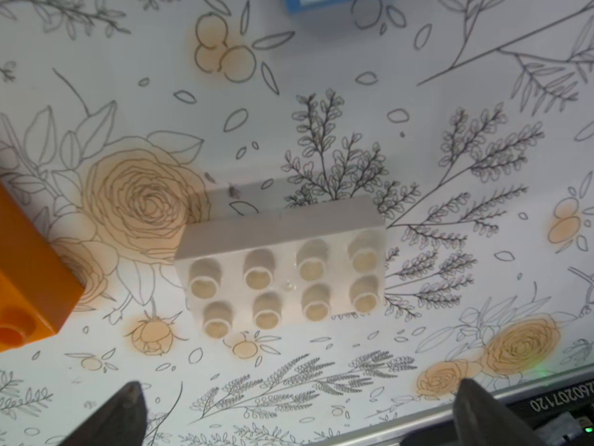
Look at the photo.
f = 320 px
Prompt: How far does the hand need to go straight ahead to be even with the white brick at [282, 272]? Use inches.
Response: 0.7

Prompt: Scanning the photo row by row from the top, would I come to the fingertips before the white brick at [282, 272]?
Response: no

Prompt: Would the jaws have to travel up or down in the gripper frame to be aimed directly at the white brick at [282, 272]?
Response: up

